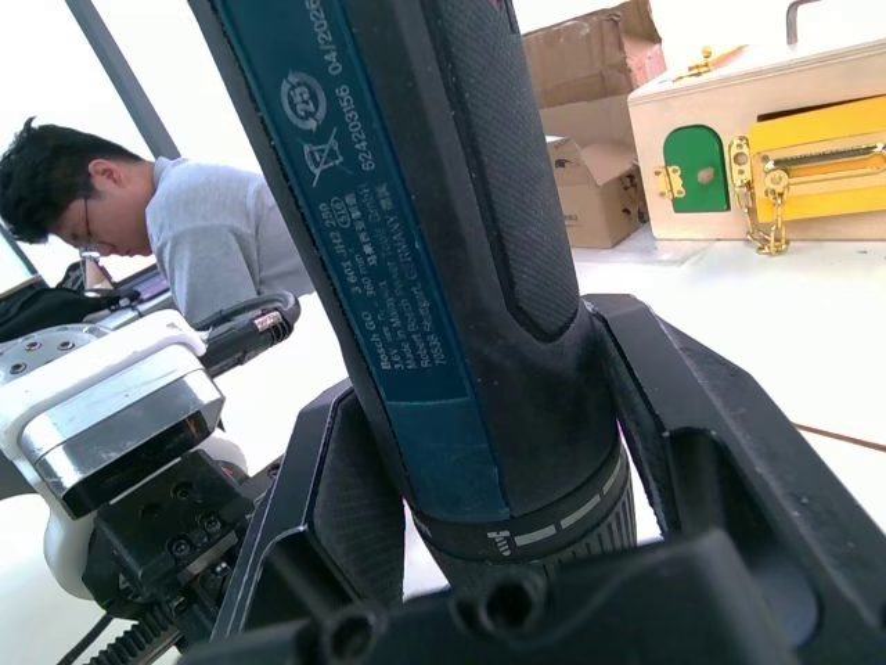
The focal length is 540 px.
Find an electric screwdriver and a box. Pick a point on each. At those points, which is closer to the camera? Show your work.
Electric screwdriver: pixel (389, 114), depth: about 5.6 cm
Box: pixel (598, 56), depth: about 51.4 cm
Compare the depths: 5.6 < 51.4
Answer: electric screwdriver
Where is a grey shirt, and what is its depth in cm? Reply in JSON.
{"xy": [223, 245], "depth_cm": 87.6}
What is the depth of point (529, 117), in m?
0.062
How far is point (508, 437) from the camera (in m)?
0.068
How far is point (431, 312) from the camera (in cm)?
6.2
